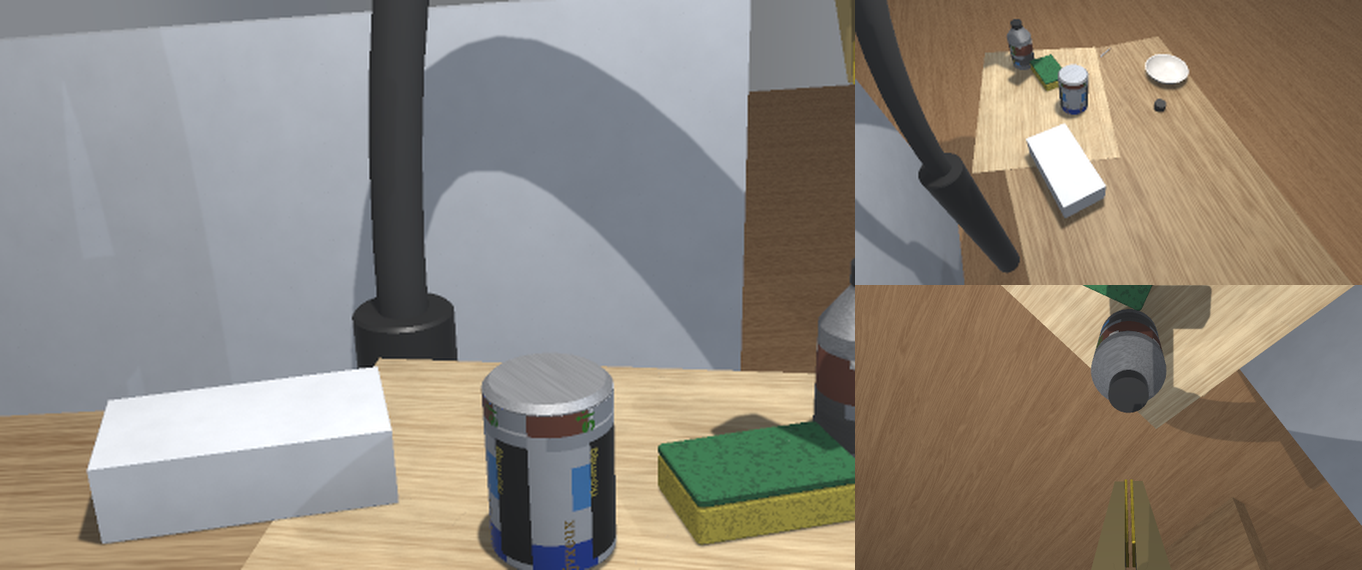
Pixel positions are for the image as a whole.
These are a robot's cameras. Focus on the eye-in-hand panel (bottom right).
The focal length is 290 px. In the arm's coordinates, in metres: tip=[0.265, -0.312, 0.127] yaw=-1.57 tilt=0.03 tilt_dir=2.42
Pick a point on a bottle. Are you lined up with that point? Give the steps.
Bottle: at (1128, 360)
Spot straight below the gripper: (1129, 349)
Error right in the picture ≈ -0.001 m
Error up in the picture ≈ -0.007 m
Picture right, in the arm's axes = (cos(yaw), sin(yaw)) = (cos(-1.57), sin(-1.57)) = (0.001, -1.000)
Picture up, in the arm's axes = (-sin(yaw), cos(yaw)) = (1.000, 0.001)
Move = error right × picture right + error up × picture up = -0.001 × (0.001, -1.000) + (-0.007) × (1.000, 0.001) = (-0.007, 0.001) m
New position = tip + move = (0.265, -0.312) + (-0.007, 0.001) = (0.258, -0.311) m
Length of the move = √((-0.007)² + 0.001²) = 0.007 m
Lined up (within 0.02 m)? 0.007 < 0.02, so yes
